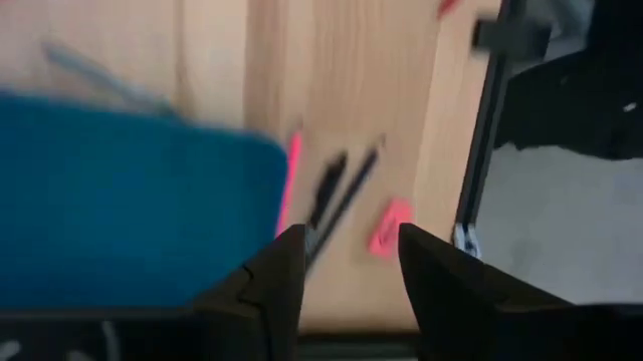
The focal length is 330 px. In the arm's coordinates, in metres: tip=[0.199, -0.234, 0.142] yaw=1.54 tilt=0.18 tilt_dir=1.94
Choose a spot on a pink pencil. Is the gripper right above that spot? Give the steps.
Pink pencil: pixel (295, 140)
Spot straight below the gripper: (304, 155)
Error right in the image ≈ -0.006 m
Error up in the image ≈ 0.012 m
Image right, in the arm's axes = (cos(yaw), sin(yaw)) = (cos(1.54), sin(1.54)) = (0.031, 1.000)
Image up, in the arm's axes = (-sin(yaw), cos(yaw)) = (-1.000, 0.031)
Move = error right · image right + error up · image up = -0.006 · (0.031, 1.000) + 0.012 · (-1.000, 0.031) = (-0.012, -0.006) m
New position = tip + move = (0.199, -0.234) + (-0.012, -0.006) = (0.187, -0.240) m
Distance to move = √((-0.012)² + (-0.006)²) = 0.013 m
Lined up (within 0.02 m)? 0.013 < 0.02, so yes
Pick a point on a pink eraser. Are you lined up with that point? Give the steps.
Pink eraser: pixel (398, 215)
Spot straight below the gripper: (304, 155)
Error right in the image ≈ 0.081 m
Error up in the image ≈ -0.055 m
Image right, in the arm's axes = (cos(yaw), sin(yaw)) = (cos(1.54), sin(1.54)) = (0.031, 1.000)
Image up, in the arm's axes = (-sin(yaw), cos(yaw)) = (-1.000, 0.031)
Move = error right · image right + error up · image up = 0.081 · (0.031, 1.000) + (-0.055) · (-1.000, 0.031) = (0.058, 0.079) m
New position = tip + move = (0.199, -0.234) + (0.058, 0.079) = (0.257, -0.155) m
Distance to move = √(0.058² + 0.079²) = 0.098 m
Lined up (within 0.02 m)? 0.098 ≥ 0.02, so no
